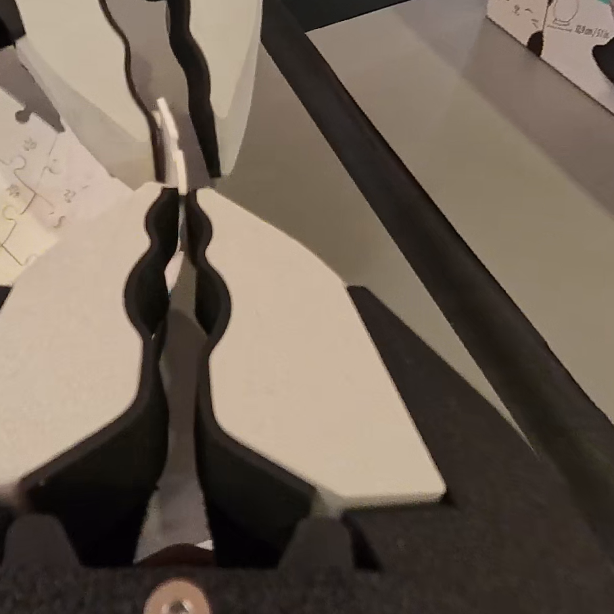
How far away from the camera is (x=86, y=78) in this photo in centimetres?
12.6

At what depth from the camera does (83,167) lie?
0.19 m

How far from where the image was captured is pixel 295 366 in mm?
83

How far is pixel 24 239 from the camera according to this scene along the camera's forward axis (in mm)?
192

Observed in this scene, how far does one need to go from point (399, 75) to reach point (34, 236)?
0.19 meters

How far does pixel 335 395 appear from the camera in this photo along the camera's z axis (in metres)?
0.08

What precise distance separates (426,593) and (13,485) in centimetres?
4.5

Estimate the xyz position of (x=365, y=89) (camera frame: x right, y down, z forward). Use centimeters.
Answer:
(2.6, -10.8, 27.0)

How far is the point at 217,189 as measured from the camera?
23.7 cm

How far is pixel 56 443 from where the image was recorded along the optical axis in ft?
0.21

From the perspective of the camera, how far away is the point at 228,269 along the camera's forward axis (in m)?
0.10

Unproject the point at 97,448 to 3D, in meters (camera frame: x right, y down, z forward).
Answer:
(-0.026, 0.017, 0.066)

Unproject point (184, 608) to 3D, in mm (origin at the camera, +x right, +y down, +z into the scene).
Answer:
(-12, 28, 54)

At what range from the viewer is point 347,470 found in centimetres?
7.2
